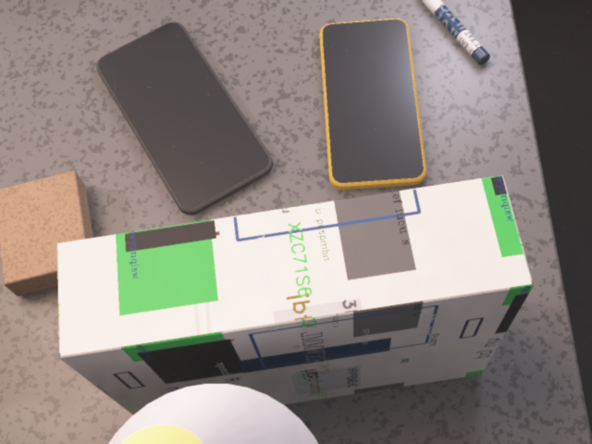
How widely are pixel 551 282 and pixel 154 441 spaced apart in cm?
39.5

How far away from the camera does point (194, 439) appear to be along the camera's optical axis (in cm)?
21.4

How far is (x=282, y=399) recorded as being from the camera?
51.1 centimetres

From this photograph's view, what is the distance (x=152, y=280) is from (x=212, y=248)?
0.032 m

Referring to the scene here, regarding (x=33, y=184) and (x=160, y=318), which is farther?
(x=33, y=184)

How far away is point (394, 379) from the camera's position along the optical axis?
0.504 meters

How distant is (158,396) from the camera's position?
0.461 metres

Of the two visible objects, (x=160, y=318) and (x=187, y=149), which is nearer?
(x=160, y=318)

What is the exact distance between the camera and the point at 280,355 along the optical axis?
0.418 metres

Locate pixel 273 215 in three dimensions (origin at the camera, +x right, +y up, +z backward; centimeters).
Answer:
(-1.1, 0.3, -39.2)

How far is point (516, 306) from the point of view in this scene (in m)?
0.396

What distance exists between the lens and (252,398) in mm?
288

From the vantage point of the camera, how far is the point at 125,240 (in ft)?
1.287

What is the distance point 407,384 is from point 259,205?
0.165 meters

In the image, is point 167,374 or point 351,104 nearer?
point 167,374

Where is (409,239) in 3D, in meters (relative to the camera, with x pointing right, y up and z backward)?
(0.053, -0.008, -0.383)

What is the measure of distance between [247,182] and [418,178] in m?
0.123

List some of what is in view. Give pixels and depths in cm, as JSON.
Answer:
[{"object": "phone", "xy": [371, 104], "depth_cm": 60.5}]
